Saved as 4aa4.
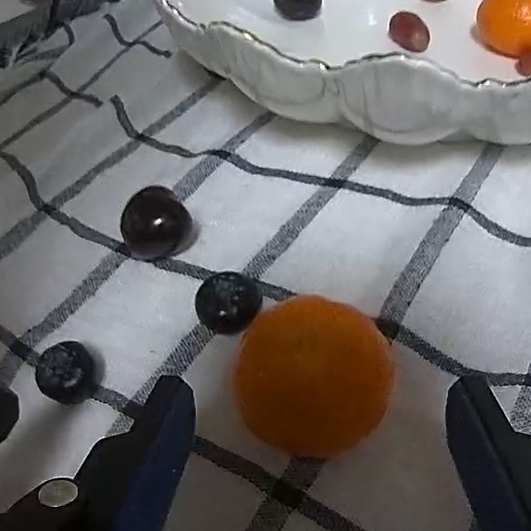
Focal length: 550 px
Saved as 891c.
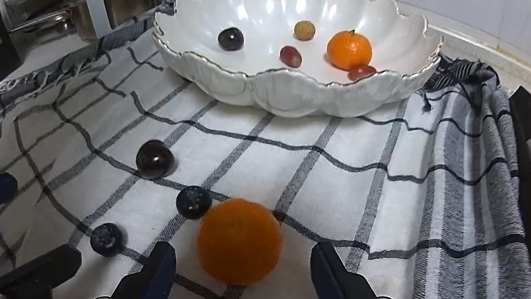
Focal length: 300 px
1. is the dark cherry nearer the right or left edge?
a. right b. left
b
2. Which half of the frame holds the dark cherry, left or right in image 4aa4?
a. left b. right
a
